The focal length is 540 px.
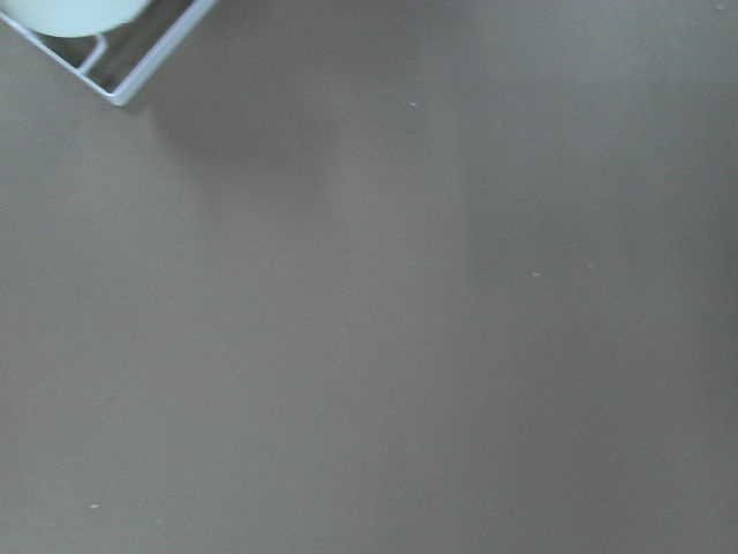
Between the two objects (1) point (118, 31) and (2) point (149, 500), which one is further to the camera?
(1) point (118, 31)

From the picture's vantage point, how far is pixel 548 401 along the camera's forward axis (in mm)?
345

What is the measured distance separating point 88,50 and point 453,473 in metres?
0.347

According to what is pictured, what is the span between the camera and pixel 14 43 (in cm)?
33.0

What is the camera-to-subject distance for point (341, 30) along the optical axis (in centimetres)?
35.7

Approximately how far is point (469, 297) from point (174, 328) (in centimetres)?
18.5

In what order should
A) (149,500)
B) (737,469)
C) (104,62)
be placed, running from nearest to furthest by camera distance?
1. (149,500)
2. (104,62)
3. (737,469)

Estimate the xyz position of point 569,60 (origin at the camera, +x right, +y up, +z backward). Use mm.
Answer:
(139, 153, -374)

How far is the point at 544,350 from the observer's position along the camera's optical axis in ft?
1.145

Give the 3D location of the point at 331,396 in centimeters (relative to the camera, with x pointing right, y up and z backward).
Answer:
(-2.3, -7.1, -33.0)

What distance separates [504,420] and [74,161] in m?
0.312

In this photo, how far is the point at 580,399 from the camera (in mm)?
348

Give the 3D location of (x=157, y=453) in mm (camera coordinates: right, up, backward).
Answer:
(-125, -101, -315)

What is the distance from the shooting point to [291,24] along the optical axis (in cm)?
35.3

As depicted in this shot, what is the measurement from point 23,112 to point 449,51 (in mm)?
273

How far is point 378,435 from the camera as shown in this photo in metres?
0.330

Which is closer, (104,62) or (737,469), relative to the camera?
(104,62)

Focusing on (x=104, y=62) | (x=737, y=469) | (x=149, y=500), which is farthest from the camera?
(x=737, y=469)

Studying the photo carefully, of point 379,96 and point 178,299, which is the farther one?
point 379,96

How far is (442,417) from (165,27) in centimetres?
30.2

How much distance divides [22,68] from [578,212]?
0.367 m

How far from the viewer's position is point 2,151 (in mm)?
323

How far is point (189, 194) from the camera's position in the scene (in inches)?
13.12
